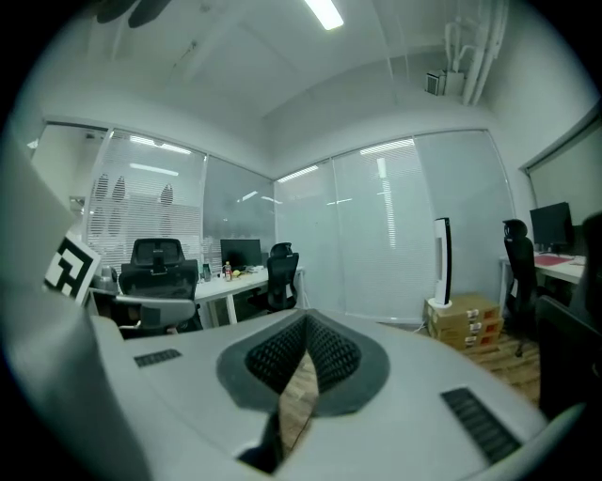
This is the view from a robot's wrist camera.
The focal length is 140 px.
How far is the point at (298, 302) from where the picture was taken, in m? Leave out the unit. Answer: 2.145
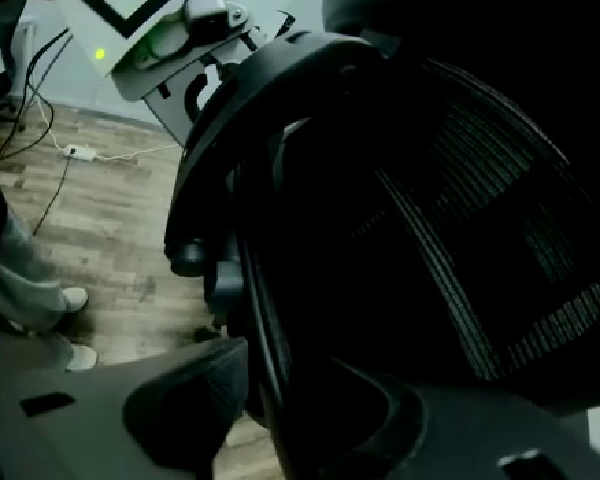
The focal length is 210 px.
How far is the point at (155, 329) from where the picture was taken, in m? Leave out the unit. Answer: 0.724
